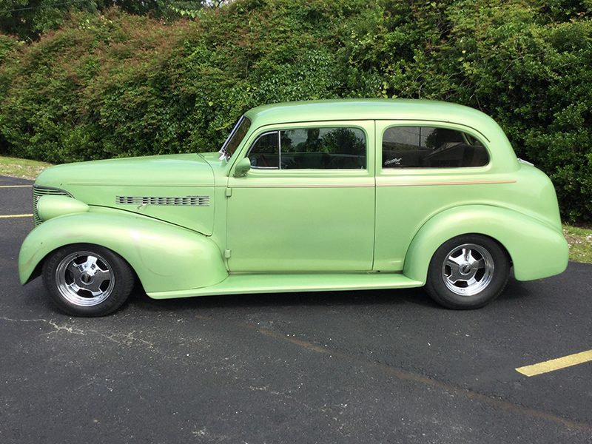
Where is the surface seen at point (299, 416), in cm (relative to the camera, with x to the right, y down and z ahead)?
(2, 114, 288)

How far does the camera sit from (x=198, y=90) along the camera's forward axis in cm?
1037

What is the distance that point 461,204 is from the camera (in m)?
4.37

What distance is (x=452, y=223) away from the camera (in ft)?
13.9

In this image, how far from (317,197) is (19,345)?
2590 millimetres

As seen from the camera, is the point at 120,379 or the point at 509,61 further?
the point at 509,61

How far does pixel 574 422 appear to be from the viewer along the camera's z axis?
9.34ft

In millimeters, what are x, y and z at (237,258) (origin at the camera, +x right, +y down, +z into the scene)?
(-520, 324, 4359)

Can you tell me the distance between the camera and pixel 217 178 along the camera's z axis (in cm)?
425

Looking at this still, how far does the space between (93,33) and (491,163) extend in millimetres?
13738

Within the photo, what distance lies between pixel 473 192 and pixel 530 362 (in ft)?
4.98

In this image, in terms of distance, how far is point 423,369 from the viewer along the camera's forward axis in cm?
341

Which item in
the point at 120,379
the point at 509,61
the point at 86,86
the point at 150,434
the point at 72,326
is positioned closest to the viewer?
the point at 150,434

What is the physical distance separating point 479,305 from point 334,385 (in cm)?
187

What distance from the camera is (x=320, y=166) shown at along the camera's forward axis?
434cm

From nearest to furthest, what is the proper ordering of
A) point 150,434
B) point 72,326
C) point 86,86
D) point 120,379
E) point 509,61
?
1. point 150,434
2. point 120,379
3. point 72,326
4. point 509,61
5. point 86,86

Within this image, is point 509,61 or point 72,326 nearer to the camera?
point 72,326

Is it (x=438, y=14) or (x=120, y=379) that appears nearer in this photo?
(x=120, y=379)

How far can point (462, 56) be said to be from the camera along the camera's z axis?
7.83 meters

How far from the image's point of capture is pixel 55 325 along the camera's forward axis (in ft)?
13.2

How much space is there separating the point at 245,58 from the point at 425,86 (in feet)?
13.1

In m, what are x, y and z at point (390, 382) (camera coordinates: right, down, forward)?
(0.62, 1.06, 3.24)

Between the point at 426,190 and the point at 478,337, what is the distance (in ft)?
4.24
